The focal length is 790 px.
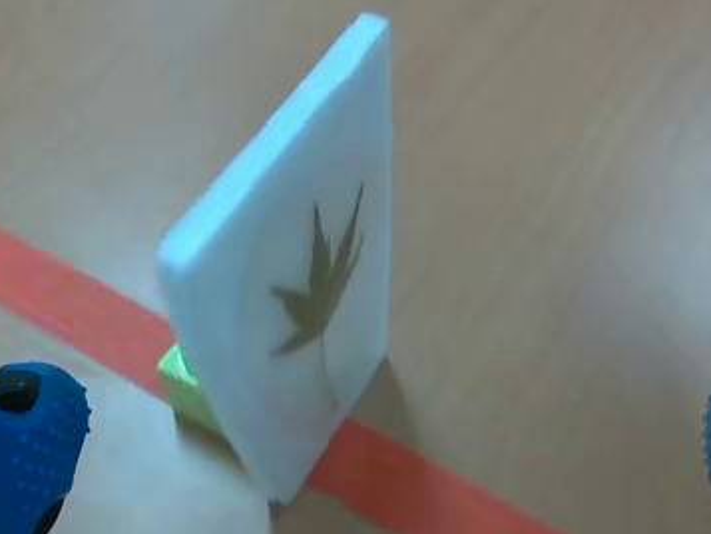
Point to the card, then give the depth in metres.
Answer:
(299, 295), 0.128 metres

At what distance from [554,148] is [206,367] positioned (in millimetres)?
151

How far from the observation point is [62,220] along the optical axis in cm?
21.1

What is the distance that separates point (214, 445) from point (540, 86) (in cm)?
14.7

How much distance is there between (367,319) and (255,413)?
0.139ft

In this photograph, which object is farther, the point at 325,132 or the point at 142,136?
the point at 142,136

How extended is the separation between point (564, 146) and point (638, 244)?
3.8cm

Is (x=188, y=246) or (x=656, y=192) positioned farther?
(x=656, y=192)

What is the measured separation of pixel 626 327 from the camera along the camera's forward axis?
196 millimetres

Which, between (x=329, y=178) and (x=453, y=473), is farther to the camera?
(x=453, y=473)

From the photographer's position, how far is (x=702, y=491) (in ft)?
0.564

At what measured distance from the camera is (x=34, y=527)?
97mm

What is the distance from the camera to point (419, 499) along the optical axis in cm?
16.9

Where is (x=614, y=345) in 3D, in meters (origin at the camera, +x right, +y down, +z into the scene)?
(0.064, 0.019, 0.193)

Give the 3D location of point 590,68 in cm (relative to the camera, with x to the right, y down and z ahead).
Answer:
(7.2, -6.0, 25.0)

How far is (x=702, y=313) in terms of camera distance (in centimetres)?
19.9

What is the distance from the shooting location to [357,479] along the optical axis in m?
0.171

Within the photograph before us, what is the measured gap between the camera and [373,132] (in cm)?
13.0
